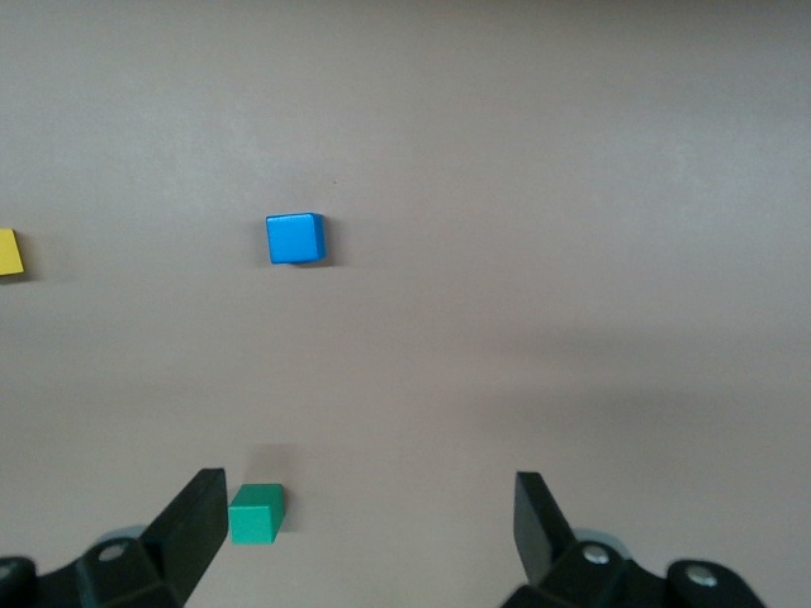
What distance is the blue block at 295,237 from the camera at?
50.7 cm.
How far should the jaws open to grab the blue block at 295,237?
5.9 cm.
